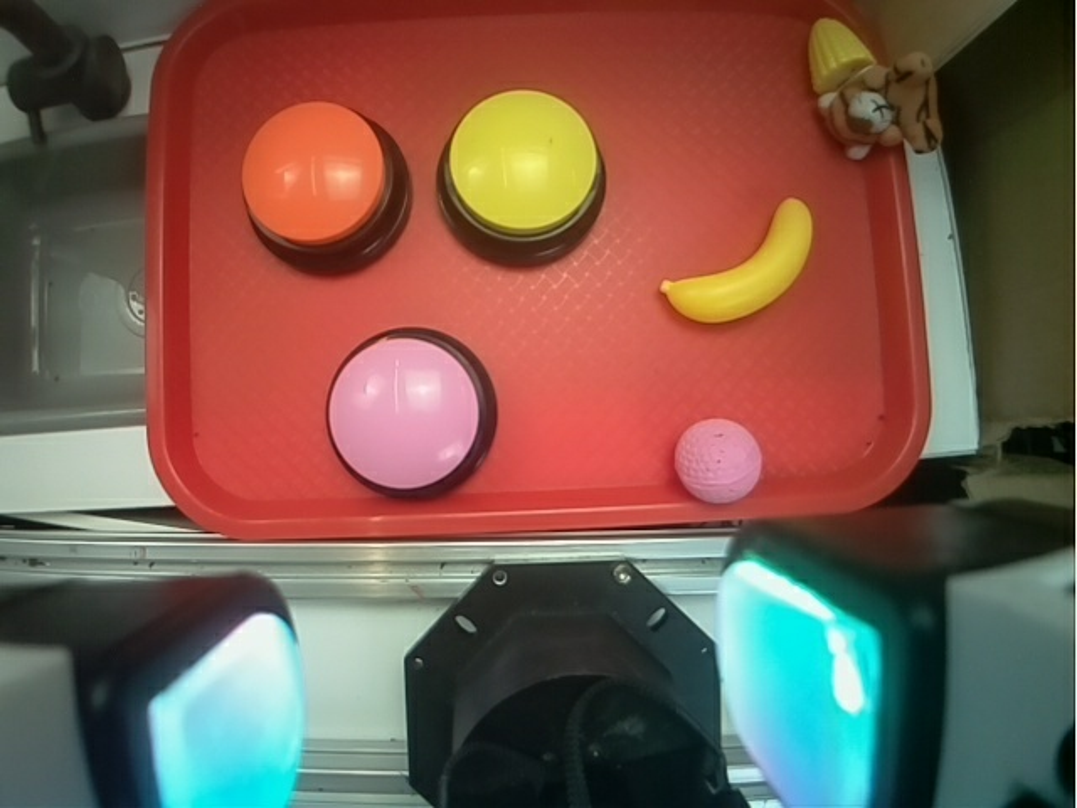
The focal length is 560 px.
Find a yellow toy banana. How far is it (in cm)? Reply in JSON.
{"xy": [744, 270], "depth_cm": 27.1}
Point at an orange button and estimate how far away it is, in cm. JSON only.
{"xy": [315, 174], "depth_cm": 25.2}
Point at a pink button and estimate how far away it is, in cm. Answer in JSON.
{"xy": [404, 408], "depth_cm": 25.5}
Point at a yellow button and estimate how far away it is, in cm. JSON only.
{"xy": [524, 164], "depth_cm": 25.4}
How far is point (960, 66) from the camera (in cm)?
28.6
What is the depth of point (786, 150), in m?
0.296
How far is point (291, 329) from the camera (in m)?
0.288
